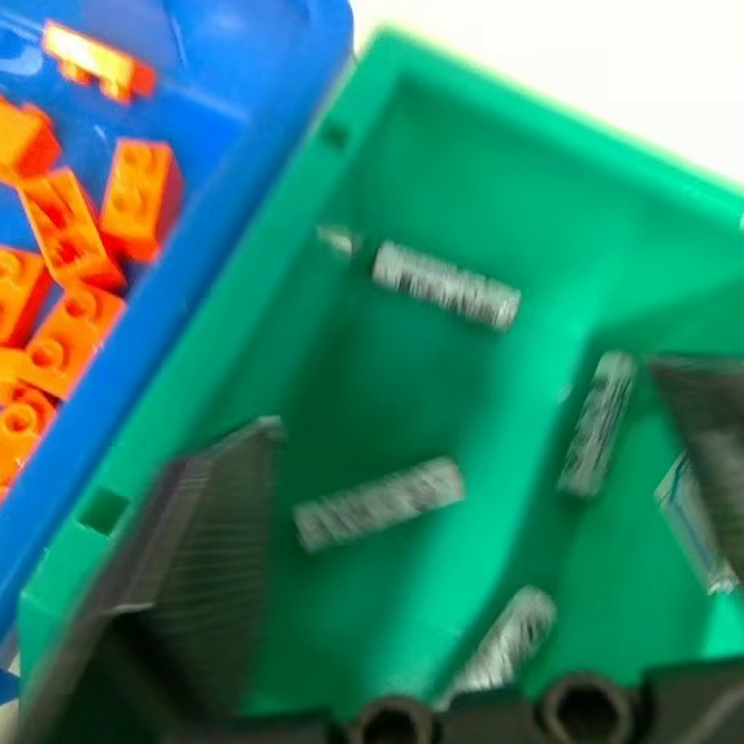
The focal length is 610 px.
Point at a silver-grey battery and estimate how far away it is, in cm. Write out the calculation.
Location: (349, 515)
Edge pixels: (298, 532), (461, 476)
Apparent span = sqrt((461 - 298)**2 + (532 - 476)**2) = 172 px
Physical span ~ 5.3 cm
Distance from the camera = focal length * physical span / apparent span = 610 * 5.3 / 172 = 18.8 cm
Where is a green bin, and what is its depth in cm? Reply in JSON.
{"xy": [634, 254], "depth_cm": 16.7}
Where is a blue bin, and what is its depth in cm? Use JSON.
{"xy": [197, 47], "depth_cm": 19.8}
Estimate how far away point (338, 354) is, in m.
0.196
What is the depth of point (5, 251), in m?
0.181
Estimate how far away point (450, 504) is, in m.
0.191
